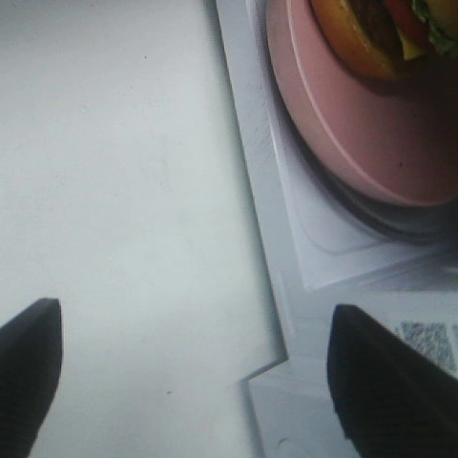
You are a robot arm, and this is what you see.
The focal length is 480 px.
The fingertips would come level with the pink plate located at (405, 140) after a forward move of 21 cm.
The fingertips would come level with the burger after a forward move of 20 cm.
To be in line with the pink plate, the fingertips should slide 14 cm to the right.
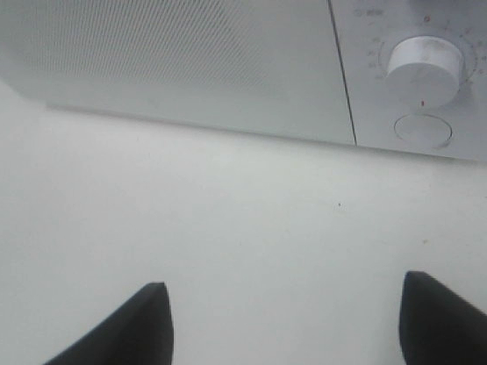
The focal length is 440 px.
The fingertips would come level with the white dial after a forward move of 12 cm.
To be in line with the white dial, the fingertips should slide 8 cm to the right.
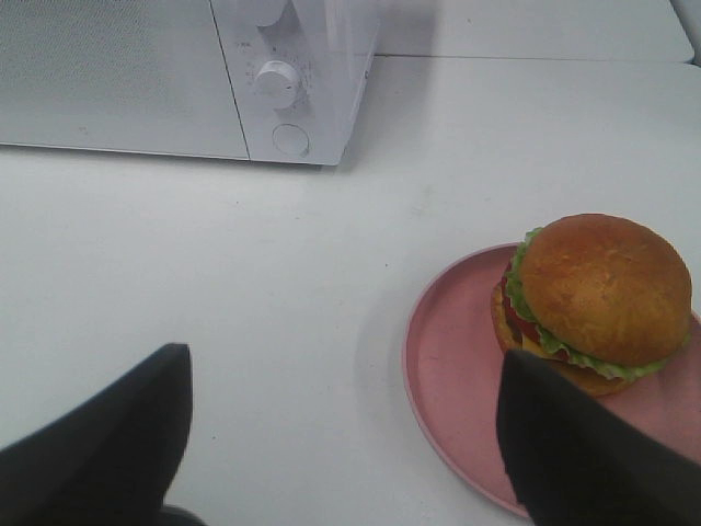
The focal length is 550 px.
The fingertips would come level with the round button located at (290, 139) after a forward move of 42 cm.
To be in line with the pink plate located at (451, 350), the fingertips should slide 8 cm to the right.
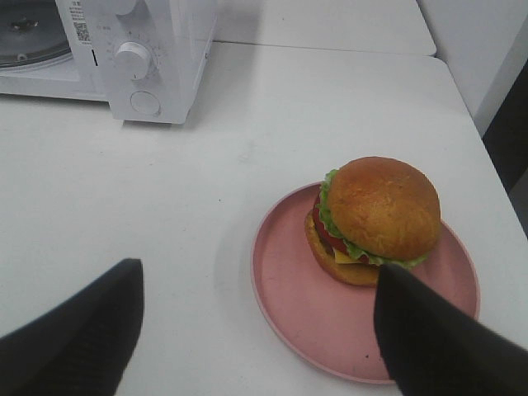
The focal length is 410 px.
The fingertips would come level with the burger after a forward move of 20 cm.
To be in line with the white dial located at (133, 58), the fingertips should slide 13 cm to the left.
